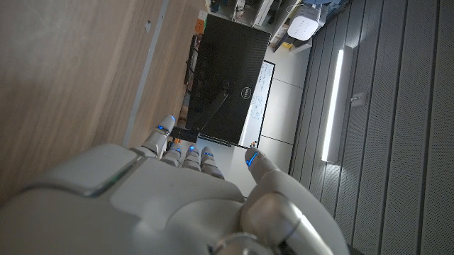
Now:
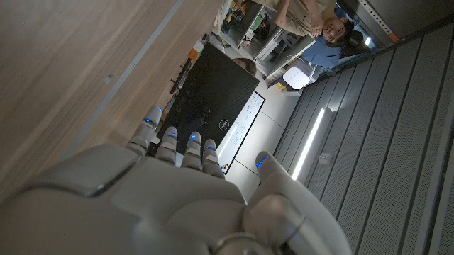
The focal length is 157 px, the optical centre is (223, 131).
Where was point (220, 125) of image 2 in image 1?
[242, 95]
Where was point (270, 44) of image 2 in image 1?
[265, 3]
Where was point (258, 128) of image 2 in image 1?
[276, 96]
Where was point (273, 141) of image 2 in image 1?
[295, 103]
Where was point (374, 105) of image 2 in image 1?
[402, 19]
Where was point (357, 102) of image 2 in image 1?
[380, 26]
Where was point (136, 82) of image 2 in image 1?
[166, 42]
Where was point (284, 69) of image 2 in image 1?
[286, 24]
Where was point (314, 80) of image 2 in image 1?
[323, 23]
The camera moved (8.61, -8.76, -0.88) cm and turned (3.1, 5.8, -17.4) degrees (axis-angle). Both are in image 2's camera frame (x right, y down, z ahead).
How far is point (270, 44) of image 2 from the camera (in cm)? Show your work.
Match in image 1: (265, 3)
Lens distortion: small, but non-square pixels can throw off triangulation
Depth ≈ 190.9 cm
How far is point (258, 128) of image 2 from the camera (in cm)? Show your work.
Match in image 1: (276, 96)
Lens distortion: small
Corrected for the turn = (276, 96) rotated by (-3.1, -5.8, 17.4) degrees = (265, 120)
Shift in y = 120 − 128 = -8 px, too small to triangulate
Depth ≈ 242.0 cm
